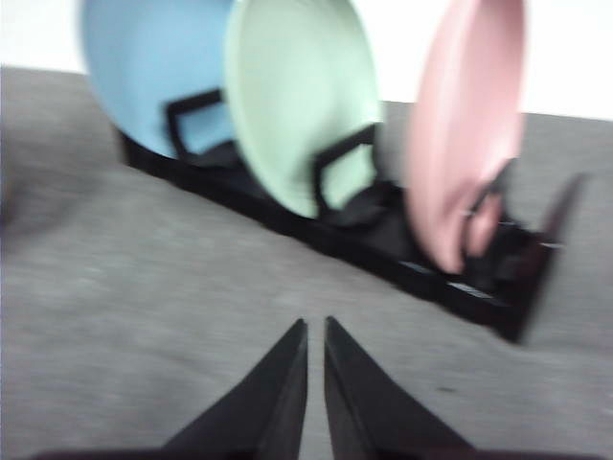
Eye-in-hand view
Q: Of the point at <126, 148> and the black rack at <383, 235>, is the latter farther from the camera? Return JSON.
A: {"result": false}
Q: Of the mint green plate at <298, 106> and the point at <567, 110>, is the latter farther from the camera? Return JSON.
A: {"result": true}
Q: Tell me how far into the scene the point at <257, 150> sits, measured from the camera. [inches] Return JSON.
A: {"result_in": 12.1}
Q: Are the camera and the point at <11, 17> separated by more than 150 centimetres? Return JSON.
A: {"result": false}
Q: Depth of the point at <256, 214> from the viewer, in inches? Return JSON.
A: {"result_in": 14.8}
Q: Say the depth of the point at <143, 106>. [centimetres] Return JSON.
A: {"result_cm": 41.2}
